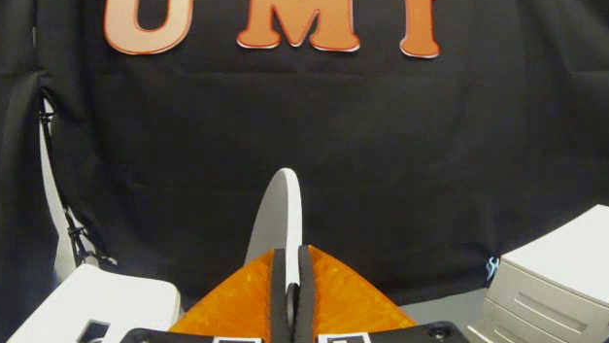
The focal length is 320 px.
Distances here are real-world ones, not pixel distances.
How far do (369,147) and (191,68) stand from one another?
2.258 ft

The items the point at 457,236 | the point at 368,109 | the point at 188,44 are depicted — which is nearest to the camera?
the point at 188,44

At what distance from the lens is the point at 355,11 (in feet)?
3.186

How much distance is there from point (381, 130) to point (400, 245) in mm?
575

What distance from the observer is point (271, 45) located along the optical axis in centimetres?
94.4

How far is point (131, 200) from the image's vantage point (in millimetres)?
1069

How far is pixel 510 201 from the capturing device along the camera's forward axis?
137.2 centimetres

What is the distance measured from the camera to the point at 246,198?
1.101 metres

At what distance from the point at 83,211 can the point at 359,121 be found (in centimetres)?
114.3

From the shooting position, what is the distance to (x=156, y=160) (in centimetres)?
102.0

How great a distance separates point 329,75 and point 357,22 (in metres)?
0.247

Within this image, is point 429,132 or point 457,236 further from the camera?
point 457,236

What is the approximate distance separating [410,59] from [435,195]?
0.640 meters

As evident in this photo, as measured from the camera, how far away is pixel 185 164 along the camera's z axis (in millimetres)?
1036

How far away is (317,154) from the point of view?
1090 millimetres

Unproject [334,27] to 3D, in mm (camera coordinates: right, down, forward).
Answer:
(107, -551, 968)

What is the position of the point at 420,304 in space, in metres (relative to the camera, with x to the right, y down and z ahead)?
(0.576, 0.791, 1.408)

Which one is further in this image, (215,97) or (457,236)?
(457,236)

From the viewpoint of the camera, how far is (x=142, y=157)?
3.315 feet

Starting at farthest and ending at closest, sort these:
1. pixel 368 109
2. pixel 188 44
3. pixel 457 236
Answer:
pixel 457 236 > pixel 368 109 > pixel 188 44

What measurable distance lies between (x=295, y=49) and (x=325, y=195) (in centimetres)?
59.4

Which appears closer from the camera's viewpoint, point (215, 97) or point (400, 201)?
point (215, 97)

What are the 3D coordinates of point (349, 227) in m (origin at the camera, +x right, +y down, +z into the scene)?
(0.171, 0.252, 1.204)
